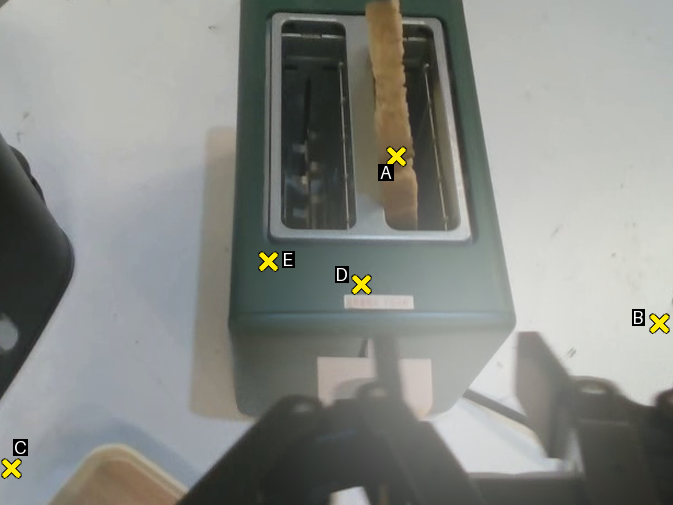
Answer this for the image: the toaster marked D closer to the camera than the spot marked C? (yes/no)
yes

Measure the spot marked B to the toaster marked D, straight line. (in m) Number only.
0.285

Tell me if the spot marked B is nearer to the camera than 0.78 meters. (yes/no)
yes

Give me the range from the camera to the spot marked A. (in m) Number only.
0.289

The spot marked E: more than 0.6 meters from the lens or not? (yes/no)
no

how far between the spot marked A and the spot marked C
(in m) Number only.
0.296

